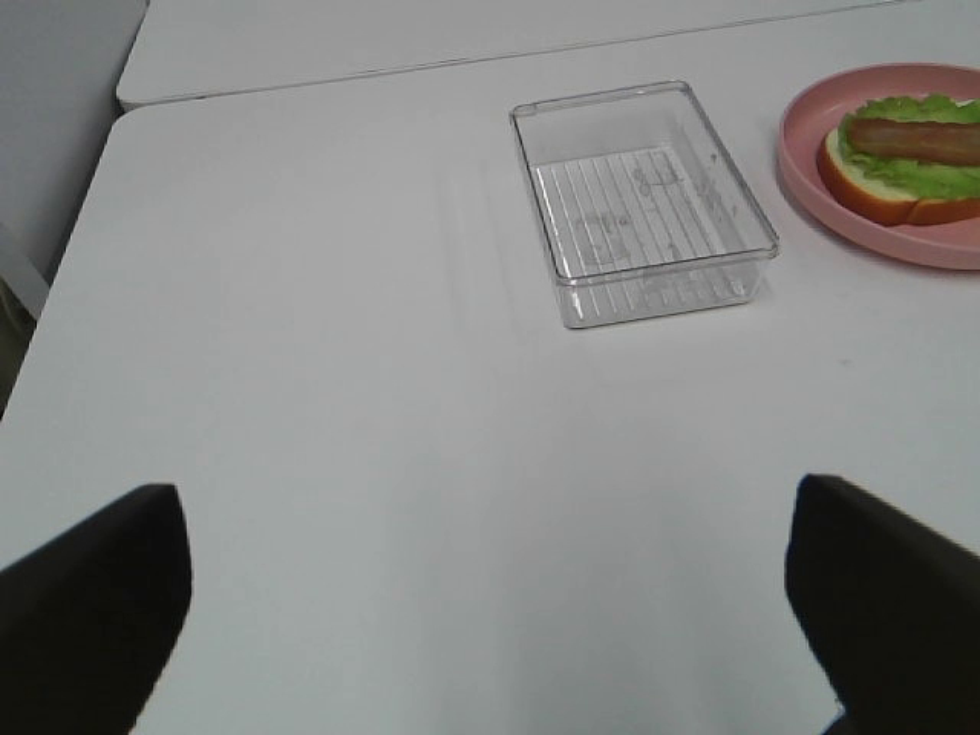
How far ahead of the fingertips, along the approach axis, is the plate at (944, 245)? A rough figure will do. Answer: 0.35 m
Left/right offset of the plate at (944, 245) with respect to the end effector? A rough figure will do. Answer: right: 0.28 m
